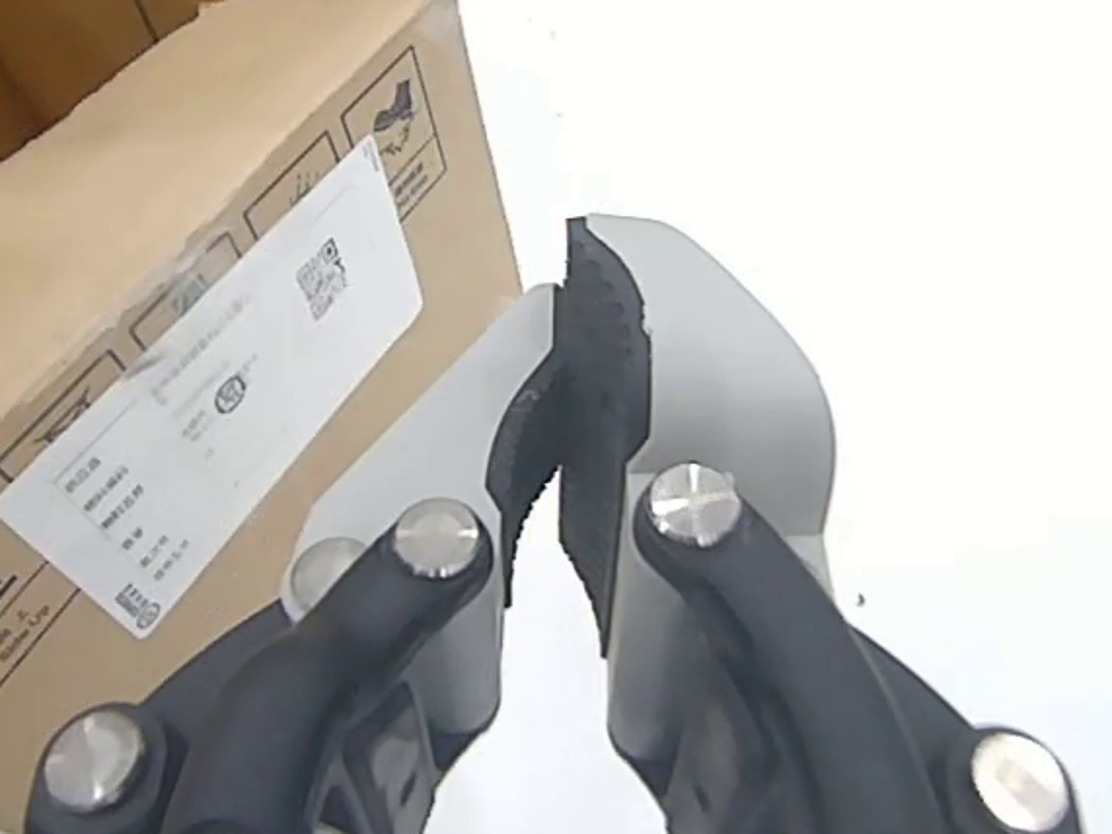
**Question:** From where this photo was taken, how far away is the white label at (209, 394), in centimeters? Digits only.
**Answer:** 23.7

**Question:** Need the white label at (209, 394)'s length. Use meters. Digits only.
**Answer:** 0.123

